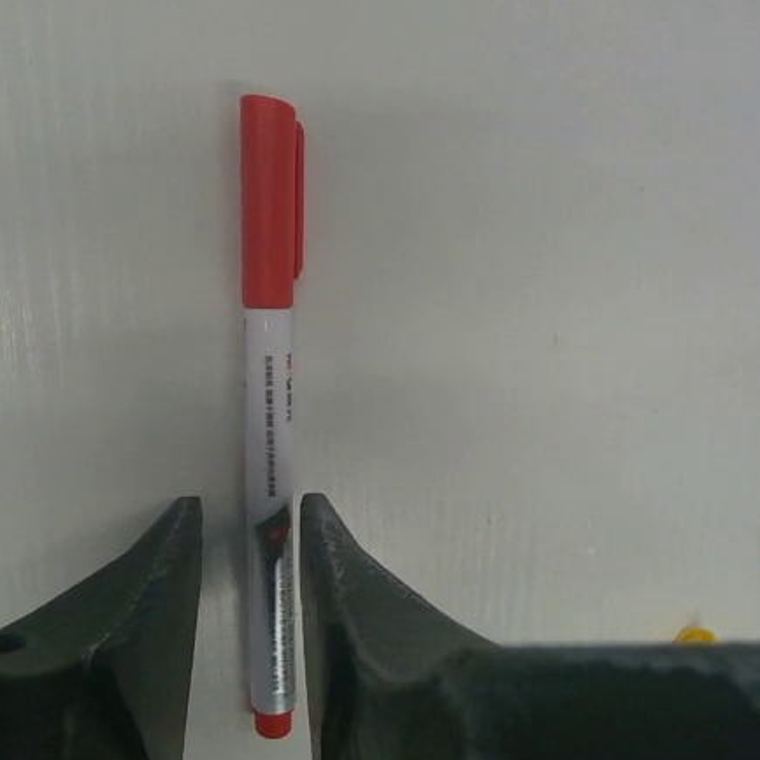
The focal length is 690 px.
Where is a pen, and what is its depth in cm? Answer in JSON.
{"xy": [269, 129], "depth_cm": 13.3}
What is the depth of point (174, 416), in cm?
14.6
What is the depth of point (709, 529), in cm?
20.4
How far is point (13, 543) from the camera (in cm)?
14.0
